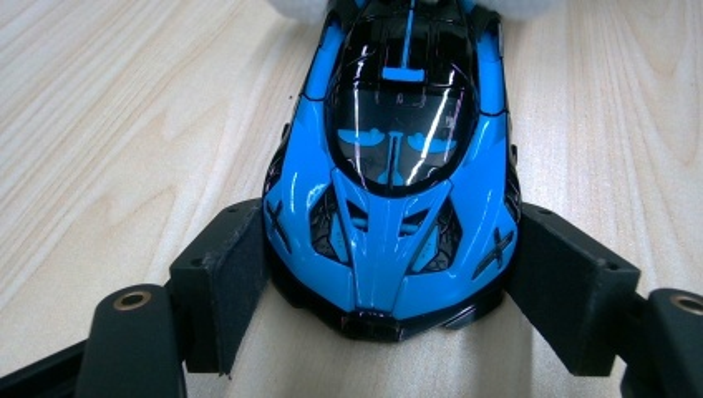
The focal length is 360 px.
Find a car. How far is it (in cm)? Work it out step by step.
Pixel: (392, 203)
Opposite edges: (267, 170), (514, 170)
Size in the image = 514 - 267 = 247 px
True size ≈ 5.9 cm
Distance from the camera = focal length · true size / size in the image = 360 · 5.9 / 247 = 8.6 cm
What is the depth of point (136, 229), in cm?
11.7
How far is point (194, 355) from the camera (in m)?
0.064
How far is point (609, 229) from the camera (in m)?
0.110
